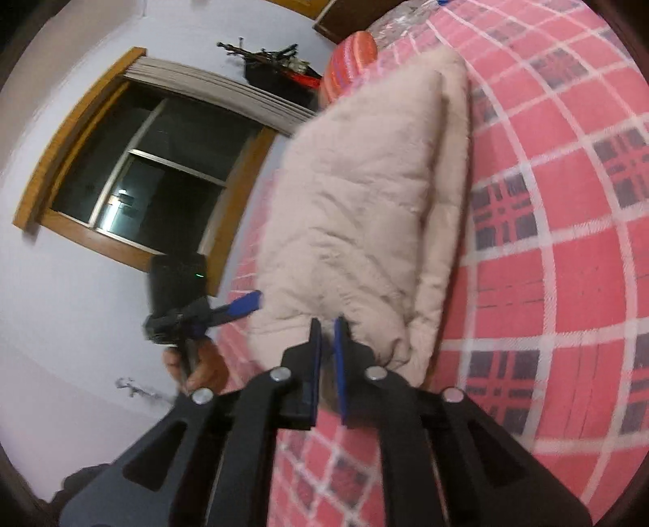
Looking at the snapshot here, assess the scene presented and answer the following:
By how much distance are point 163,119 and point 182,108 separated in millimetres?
178

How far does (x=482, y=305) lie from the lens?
0.365ft

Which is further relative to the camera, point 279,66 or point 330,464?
point 279,66

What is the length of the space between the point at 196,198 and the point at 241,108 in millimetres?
784

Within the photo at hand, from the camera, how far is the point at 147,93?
4.118ft

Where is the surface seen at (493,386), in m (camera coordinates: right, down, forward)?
(0.079, 0.055, 0.090)

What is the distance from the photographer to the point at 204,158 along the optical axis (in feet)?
4.977

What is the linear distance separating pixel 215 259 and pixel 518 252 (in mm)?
1550

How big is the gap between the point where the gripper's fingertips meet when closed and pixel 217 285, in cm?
144.5

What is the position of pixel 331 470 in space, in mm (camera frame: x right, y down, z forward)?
(3, 162, 155)

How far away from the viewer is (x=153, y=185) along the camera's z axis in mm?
1345

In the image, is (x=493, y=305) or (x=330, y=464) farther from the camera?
(x=330, y=464)

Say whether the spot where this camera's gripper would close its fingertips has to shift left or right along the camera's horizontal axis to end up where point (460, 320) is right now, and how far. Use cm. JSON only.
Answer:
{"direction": "right", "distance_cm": 7.1}

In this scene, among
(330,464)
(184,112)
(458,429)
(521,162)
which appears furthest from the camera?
(184,112)

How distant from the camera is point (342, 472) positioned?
0.478 ft

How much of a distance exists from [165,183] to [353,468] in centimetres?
183.9

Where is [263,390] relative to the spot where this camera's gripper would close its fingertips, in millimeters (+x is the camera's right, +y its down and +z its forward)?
(-20, 0, -62)

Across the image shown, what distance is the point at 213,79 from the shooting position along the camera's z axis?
1.372 meters

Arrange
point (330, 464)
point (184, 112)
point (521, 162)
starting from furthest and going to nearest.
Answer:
point (184, 112)
point (330, 464)
point (521, 162)

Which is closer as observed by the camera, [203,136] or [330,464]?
[330,464]

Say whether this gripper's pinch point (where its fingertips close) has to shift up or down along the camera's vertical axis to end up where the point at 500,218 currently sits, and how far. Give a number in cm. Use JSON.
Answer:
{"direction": "up", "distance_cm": 6.4}

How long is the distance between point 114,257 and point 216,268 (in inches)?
27.07

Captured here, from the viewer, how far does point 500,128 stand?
0.117 m

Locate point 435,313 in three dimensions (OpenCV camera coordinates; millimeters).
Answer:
(57, 23, 122)

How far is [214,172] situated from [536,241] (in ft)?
6.006

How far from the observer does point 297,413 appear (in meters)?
0.063

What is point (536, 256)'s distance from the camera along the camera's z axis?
88 millimetres
